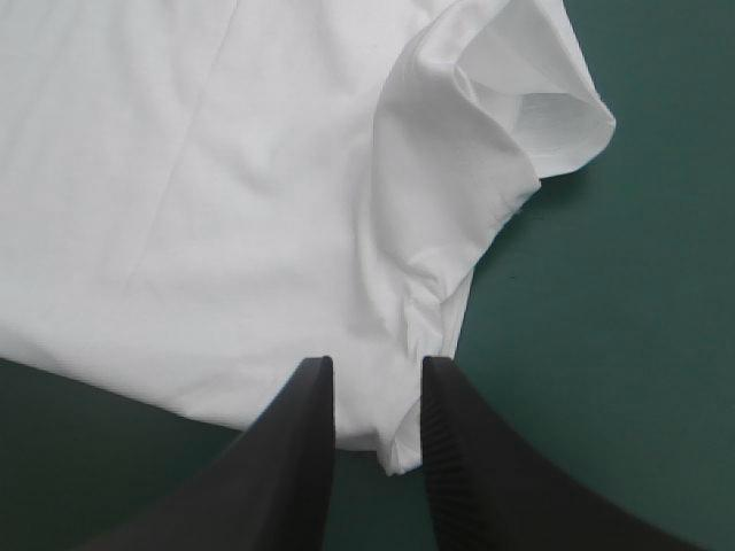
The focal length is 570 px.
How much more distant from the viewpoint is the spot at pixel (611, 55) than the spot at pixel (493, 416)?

6.4 inches behind.

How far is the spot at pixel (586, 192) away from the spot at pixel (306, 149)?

Around 5.0 inches, point to point.

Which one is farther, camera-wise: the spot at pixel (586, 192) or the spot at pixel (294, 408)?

It would be the spot at pixel (586, 192).

